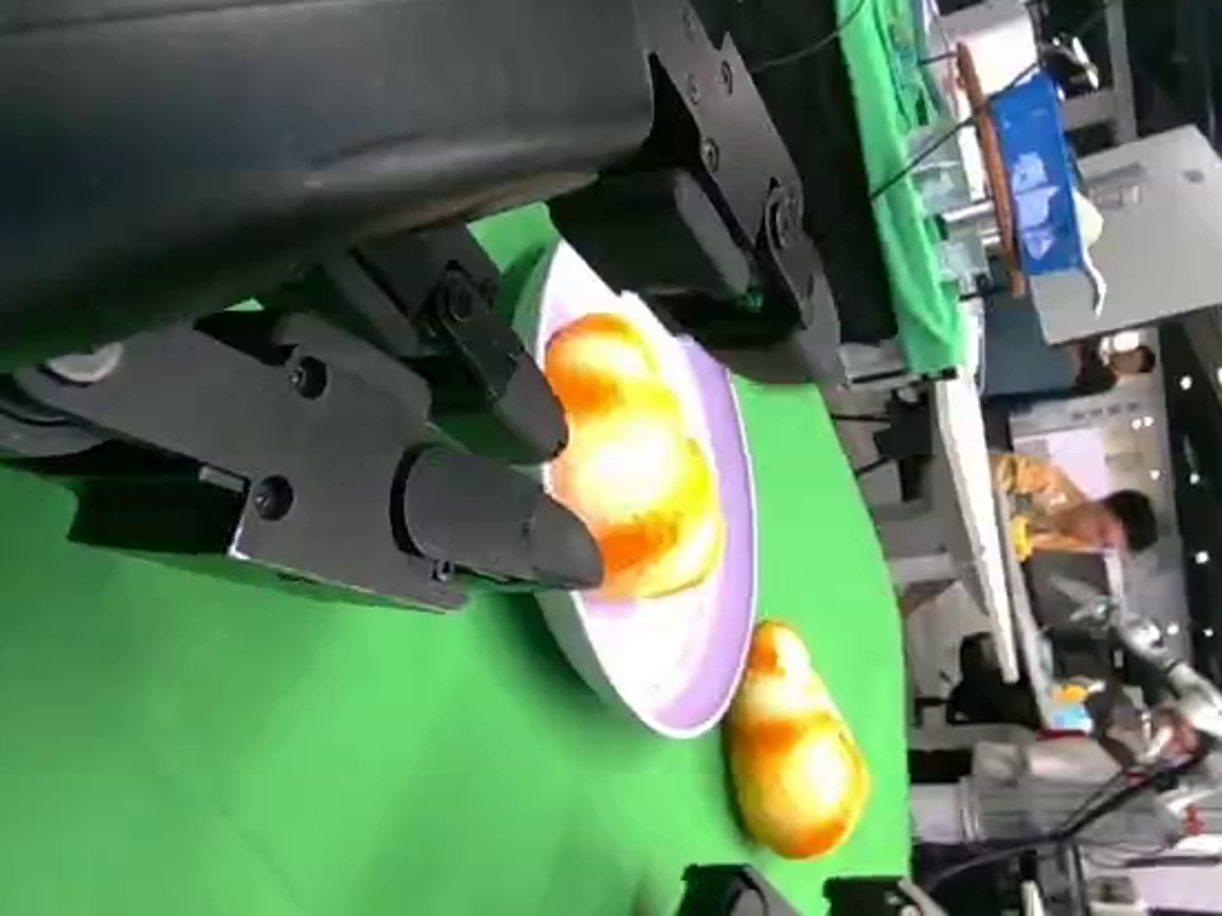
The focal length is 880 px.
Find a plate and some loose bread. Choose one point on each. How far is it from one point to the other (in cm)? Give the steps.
Plate: at (693, 684), depth ≈ 34.7 cm
Loose bread: at (797, 766), depth ≈ 37.9 cm
Difference in the image plane ≈ 6.6 cm
Depth difference = 37.9 - 34.7 = 3.2 cm
Total distance = √(difference in the image plane² + depth difference²) = √(6.6² + 3.2²) = 7.3 cm
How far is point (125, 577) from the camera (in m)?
0.155
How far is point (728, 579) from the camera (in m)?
0.398
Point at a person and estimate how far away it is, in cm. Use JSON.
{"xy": [1058, 511], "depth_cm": 290.5}
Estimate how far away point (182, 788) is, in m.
0.156
